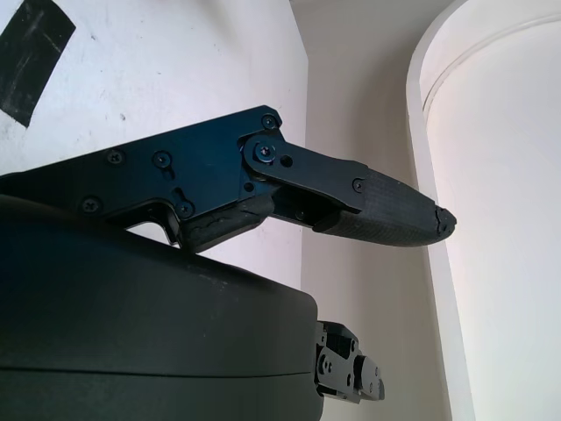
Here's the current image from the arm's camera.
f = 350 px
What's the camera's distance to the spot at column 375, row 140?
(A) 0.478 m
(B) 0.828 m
(B) 0.828 m

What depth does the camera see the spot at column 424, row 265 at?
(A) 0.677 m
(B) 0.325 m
(A) 0.677 m

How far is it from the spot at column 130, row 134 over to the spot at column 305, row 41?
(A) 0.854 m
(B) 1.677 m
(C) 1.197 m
(A) 0.854 m

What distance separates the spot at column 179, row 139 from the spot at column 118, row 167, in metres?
0.016 m

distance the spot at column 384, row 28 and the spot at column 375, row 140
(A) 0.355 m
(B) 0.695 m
(A) 0.355 m

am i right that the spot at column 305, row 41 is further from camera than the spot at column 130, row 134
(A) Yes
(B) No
(A) Yes

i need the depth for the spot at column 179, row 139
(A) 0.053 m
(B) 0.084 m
(B) 0.084 m

